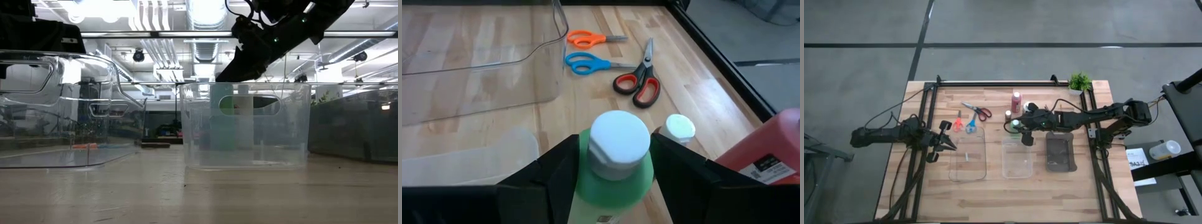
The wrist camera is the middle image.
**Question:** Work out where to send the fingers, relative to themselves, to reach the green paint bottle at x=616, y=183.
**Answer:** left 0.3 centimeters / down 1.2 centimeters / back 1.5 centimeters

